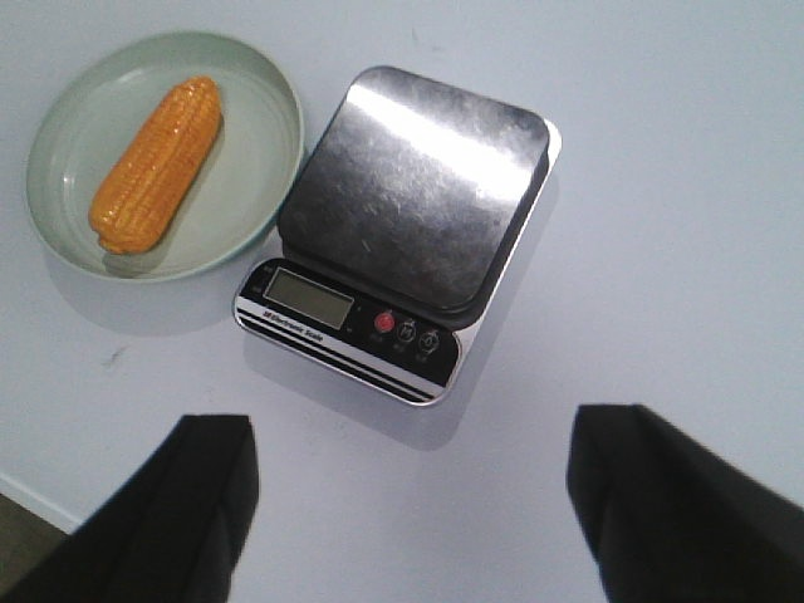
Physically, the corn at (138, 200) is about 5.3 in in length.
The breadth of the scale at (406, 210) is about 5.6 in.
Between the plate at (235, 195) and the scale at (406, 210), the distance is 5.1 in.
